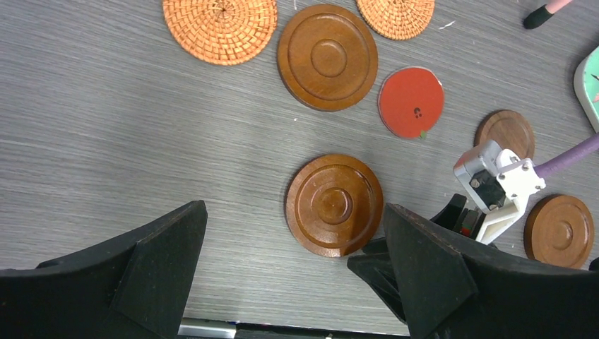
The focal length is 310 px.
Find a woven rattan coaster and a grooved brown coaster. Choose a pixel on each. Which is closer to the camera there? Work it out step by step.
Woven rattan coaster: at (221, 28), depth ≈ 29.3 cm
Grooved brown coaster: at (504, 127), depth ≈ 37.8 cm
Compare the depths: 29.3 < 37.8
Closer to the camera: woven rattan coaster
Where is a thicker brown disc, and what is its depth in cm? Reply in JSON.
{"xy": [560, 227], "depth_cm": 40.6}
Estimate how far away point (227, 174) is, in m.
0.303
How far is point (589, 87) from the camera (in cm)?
41.2
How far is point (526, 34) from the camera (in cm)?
39.0
